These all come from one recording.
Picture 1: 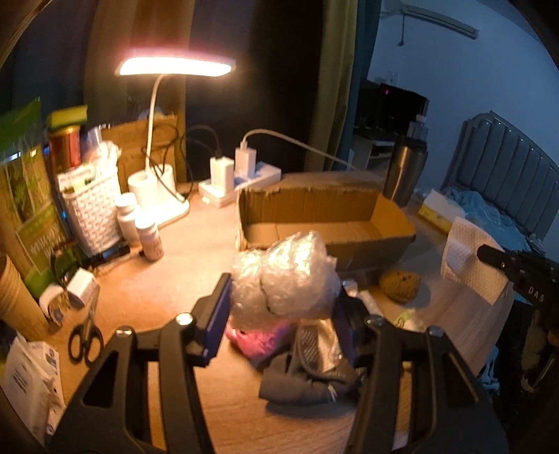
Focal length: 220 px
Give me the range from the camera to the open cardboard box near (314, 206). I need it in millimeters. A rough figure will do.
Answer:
364
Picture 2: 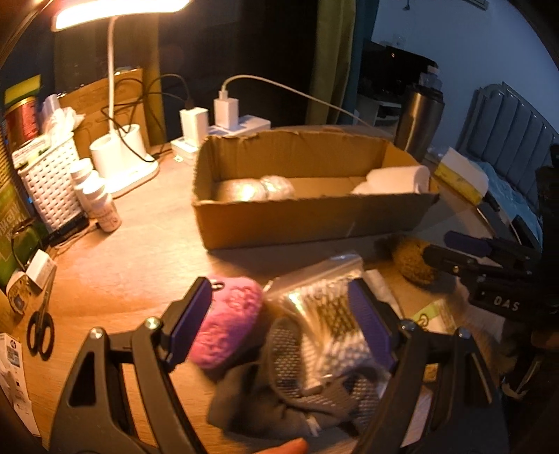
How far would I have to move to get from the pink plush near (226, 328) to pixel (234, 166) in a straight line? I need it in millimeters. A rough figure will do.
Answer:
202
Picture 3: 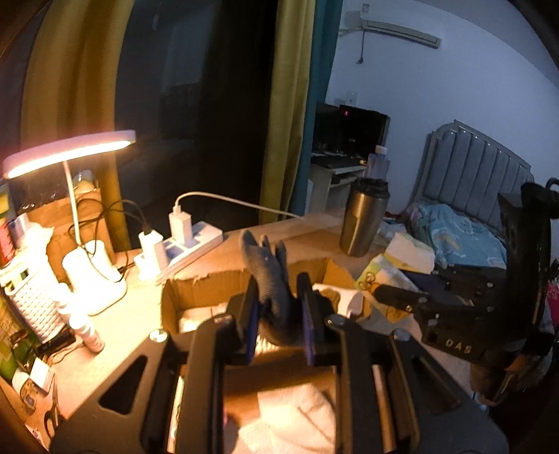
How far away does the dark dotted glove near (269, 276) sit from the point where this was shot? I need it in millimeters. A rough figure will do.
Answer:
104
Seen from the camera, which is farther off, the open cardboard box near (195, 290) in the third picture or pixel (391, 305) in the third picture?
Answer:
open cardboard box near (195, 290) in the third picture
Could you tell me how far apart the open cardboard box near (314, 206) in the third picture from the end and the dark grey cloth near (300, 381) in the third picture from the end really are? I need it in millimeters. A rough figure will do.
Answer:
275
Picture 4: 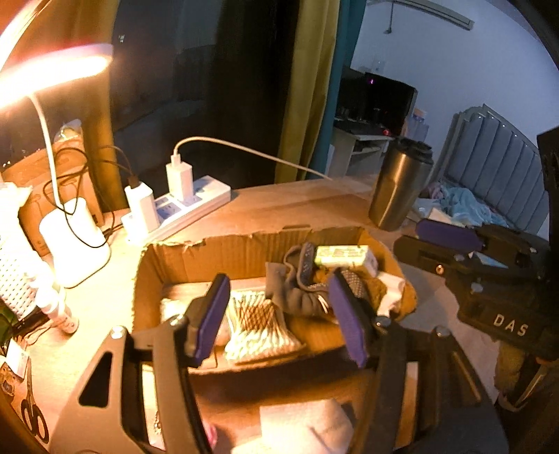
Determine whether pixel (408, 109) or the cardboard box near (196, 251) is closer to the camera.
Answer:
cardboard box near (196, 251)
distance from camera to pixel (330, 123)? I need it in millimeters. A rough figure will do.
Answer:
929
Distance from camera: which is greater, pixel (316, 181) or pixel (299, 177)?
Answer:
pixel (299, 177)
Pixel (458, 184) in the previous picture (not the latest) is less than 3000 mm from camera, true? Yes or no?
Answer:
Yes.
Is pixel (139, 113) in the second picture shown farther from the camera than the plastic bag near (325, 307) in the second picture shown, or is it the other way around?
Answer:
pixel (139, 113) in the second picture shown
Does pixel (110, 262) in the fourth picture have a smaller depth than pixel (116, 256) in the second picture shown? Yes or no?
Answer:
No.
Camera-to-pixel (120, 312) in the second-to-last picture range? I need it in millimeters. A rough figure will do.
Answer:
255
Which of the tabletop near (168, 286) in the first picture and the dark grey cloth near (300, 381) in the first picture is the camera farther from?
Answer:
tabletop
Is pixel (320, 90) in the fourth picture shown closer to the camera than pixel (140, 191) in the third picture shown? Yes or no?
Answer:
No.
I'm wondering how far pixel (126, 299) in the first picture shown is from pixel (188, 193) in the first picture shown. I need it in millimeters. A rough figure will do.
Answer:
255
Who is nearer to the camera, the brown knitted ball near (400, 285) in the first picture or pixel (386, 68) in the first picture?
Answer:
brown knitted ball near (400, 285) in the first picture
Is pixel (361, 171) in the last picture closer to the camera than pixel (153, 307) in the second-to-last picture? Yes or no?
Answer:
No.
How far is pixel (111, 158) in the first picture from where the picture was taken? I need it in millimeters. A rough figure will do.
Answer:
240
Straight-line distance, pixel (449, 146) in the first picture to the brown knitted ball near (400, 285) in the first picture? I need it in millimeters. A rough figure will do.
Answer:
2088
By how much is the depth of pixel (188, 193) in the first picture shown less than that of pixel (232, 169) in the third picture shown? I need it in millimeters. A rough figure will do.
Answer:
609
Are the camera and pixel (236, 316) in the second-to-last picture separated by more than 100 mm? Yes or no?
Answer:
No.
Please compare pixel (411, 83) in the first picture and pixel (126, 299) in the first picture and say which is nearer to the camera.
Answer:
pixel (126, 299) in the first picture
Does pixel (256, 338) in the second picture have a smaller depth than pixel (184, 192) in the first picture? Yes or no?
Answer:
Yes.
